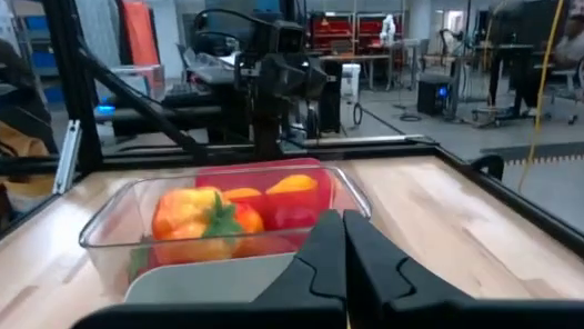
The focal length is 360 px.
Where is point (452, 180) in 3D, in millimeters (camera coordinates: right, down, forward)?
(292, 29, 639)

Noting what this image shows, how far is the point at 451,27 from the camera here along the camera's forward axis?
4836 mm

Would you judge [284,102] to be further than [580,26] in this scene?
No

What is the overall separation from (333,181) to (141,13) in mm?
3925

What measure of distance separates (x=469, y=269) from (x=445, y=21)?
5277 millimetres

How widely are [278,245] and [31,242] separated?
0.384 meters

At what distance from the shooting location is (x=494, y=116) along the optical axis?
4.390 meters

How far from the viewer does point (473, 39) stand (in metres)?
4.679

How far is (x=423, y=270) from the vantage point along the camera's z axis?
67mm

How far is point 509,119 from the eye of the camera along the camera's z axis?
4.497 metres

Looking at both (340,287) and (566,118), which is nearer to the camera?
(340,287)

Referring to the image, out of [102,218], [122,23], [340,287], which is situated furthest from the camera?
[122,23]

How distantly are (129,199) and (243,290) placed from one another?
0.176 meters

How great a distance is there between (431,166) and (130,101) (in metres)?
0.607

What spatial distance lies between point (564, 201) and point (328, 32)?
141.19 inches

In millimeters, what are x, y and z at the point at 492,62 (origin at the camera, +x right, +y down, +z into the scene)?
(2465, -1247, 4312)

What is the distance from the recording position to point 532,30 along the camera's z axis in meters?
4.222

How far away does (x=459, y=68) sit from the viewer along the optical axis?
4.454 m

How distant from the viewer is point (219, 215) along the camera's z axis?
30.6cm

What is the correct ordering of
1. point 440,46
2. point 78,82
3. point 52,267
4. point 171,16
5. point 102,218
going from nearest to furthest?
point 102,218 < point 52,267 < point 78,82 < point 171,16 < point 440,46

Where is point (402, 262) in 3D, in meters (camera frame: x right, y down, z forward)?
(0.022, 0.020, 0.070)

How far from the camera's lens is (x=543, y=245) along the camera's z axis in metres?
0.426

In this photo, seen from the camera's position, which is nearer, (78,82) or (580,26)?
(78,82)
